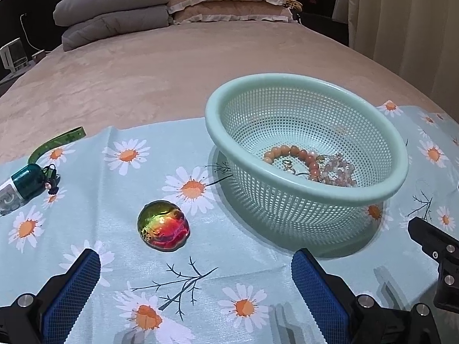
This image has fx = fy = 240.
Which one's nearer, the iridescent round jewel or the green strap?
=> the iridescent round jewel
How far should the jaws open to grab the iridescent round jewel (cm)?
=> 4.2 centimetres
